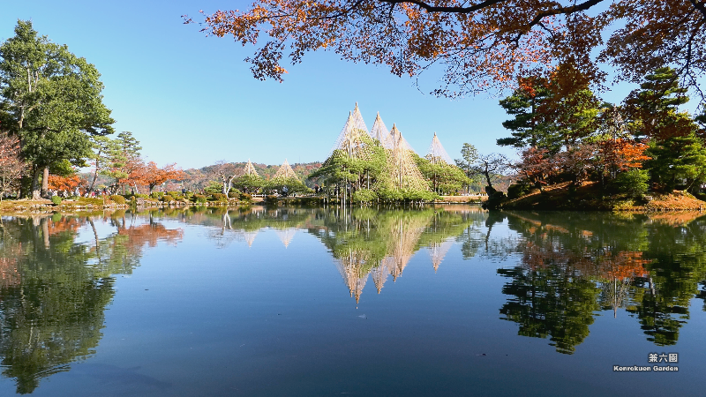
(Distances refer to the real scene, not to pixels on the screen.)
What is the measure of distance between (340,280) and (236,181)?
4667 centimetres

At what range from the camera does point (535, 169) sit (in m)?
26.4

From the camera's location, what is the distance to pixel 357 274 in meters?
6.46

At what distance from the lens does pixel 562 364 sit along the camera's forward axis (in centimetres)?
316

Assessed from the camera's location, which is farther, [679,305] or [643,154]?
[643,154]

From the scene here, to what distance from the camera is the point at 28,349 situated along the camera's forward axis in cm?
341

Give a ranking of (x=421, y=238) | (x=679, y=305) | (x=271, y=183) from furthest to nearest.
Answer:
(x=271, y=183) > (x=421, y=238) > (x=679, y=305)

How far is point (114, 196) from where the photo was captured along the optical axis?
32375 millimetres

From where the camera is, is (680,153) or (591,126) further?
(680,153)

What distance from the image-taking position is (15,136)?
24.7 metres

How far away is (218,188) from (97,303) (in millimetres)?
46686

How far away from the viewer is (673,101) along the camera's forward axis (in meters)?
8.23

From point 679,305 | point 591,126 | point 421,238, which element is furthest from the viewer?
point 421,238

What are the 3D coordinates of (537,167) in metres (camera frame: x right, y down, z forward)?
(11.39, -1.93, 25.77)

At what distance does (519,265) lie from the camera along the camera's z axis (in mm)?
7133

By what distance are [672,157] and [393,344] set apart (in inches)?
996

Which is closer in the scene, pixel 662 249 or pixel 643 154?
pixel 662 249

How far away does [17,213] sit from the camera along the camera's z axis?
2217 cm

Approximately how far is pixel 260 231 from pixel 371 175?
79.5 ft

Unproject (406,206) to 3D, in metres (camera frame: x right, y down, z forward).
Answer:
(4.57, 0.72, 35.78)

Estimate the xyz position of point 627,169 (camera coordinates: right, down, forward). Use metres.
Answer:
(14.95, -1.56, 22.75)

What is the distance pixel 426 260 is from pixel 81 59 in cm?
2978

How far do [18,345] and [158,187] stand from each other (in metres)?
66.3
